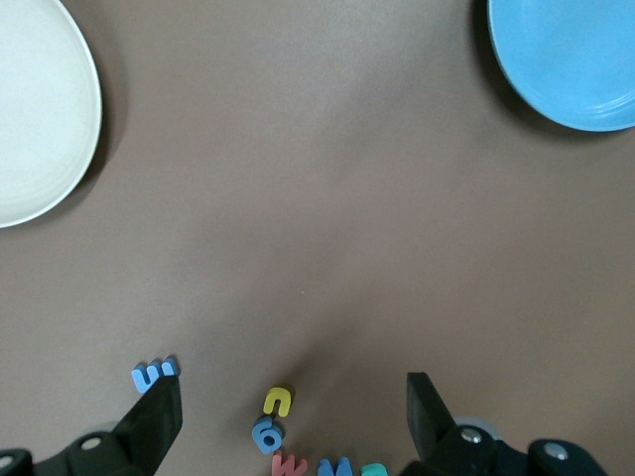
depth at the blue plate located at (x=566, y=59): 31 cm.
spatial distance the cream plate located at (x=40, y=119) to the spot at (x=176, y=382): 26 cm.
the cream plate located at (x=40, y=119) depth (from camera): 29 cm.
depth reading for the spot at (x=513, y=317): 36 cm.
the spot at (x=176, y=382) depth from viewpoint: 15 cm.
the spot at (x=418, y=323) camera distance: 35 cm.
